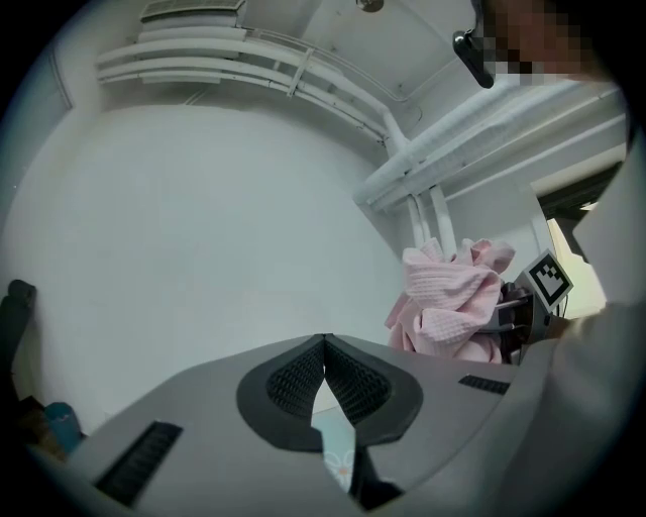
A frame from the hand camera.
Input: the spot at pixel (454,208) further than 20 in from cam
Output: Yep
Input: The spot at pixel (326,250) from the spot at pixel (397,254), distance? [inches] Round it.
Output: 28 in
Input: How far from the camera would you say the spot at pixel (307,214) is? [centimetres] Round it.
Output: 94 cm
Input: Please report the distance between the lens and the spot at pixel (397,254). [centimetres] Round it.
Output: 126 cm
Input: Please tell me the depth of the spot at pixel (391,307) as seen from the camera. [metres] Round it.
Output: 1.10 m
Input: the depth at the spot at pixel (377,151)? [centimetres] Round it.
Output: 149 cm
